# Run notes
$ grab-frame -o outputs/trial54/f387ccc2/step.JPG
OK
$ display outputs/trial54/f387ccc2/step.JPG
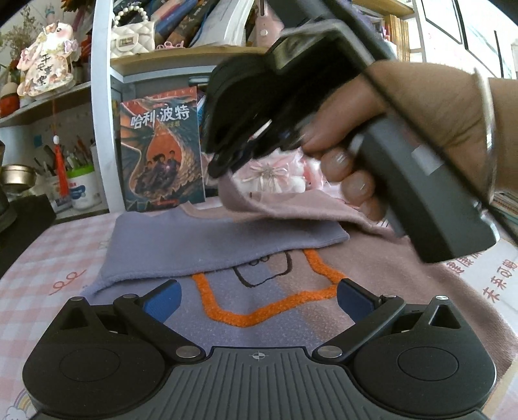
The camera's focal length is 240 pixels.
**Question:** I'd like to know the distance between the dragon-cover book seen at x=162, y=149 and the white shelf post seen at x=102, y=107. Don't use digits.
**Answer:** Sixteen centimetres

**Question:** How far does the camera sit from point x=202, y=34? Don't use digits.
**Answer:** Forty centimetres

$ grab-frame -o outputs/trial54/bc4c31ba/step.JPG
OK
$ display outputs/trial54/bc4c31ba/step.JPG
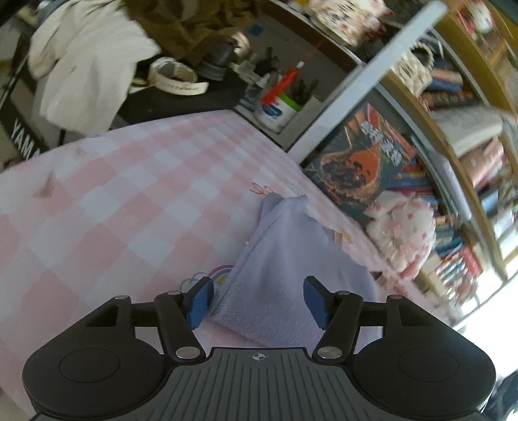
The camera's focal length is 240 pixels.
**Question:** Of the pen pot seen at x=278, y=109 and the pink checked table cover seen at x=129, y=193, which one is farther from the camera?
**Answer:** The pen pot

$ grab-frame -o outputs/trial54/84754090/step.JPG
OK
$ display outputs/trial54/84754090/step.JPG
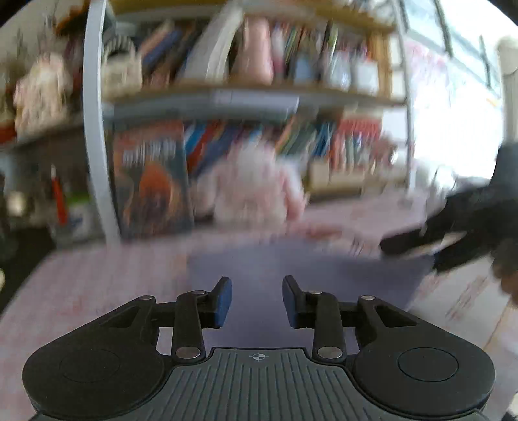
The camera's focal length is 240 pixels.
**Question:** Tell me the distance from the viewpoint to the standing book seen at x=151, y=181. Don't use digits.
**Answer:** Forty-six centimetres

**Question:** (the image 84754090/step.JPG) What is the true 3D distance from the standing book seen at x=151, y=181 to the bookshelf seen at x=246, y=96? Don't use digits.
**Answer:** Thirty centimetres

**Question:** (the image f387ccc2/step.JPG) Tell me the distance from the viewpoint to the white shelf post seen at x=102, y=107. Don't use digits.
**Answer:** Thirty-six centimetres

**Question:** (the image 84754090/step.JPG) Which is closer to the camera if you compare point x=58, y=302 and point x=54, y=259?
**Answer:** Point x=58, y=302

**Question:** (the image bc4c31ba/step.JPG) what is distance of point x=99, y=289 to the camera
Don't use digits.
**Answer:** Eleven centimetres

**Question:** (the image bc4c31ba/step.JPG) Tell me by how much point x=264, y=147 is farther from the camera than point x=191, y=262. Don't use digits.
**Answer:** Thirty centimetres

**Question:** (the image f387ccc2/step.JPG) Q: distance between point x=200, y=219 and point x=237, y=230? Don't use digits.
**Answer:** Eight centimetres

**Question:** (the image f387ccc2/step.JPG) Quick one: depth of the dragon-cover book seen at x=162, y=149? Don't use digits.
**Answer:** Forty-two centimetres

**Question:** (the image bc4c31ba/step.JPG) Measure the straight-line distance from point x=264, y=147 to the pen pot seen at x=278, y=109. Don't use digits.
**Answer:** Fifteen centimetres

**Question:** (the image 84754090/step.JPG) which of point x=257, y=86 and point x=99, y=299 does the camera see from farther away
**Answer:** Point x=257, y=86

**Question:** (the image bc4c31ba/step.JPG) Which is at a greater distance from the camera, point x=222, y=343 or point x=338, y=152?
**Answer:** Point x=338, y=152

